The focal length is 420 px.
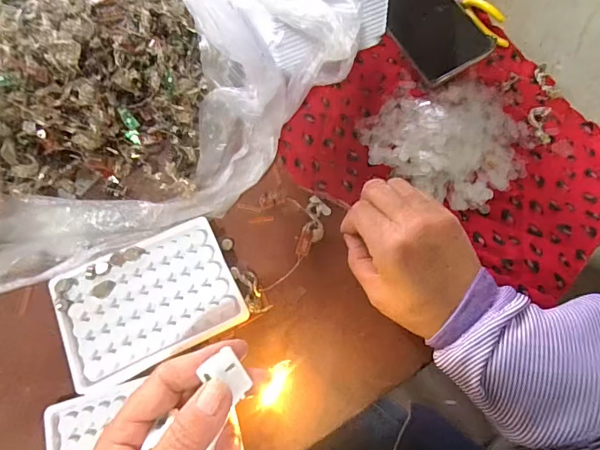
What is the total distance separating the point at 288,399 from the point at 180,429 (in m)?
0.123

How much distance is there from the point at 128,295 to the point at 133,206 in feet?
0.235

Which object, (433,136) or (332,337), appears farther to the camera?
(433,136)

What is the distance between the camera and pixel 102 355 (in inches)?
12.37

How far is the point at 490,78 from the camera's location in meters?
0.434

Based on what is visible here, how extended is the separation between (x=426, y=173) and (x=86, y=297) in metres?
0.304

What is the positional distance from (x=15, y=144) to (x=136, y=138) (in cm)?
9.4

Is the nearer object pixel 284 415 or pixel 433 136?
pixel 284 415

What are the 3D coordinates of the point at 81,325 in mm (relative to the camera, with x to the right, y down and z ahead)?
(-166, 76, 323)

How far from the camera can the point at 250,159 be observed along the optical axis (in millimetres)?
379

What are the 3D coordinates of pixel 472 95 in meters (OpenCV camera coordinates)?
(0.176, -0.132, 0.420)

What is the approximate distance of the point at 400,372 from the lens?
0.321 m

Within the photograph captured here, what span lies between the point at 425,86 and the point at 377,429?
0.383 m

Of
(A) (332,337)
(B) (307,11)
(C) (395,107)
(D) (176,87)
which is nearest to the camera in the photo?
(B) (307,11)

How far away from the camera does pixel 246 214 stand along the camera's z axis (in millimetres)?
377

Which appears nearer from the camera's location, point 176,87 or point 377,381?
point 377,381

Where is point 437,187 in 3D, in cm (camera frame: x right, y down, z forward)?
(12.6, -3.5, 37.9)

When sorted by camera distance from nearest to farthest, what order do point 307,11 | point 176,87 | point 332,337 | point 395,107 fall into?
point 307,11 < point 332,337 < point 176,87 < point 395,107

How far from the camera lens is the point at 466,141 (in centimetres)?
39.6

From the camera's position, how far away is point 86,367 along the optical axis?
31.1 centimetres

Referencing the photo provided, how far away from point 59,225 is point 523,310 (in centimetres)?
35.9

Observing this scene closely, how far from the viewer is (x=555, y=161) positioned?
39.4 cm

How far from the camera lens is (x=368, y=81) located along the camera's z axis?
428 mm
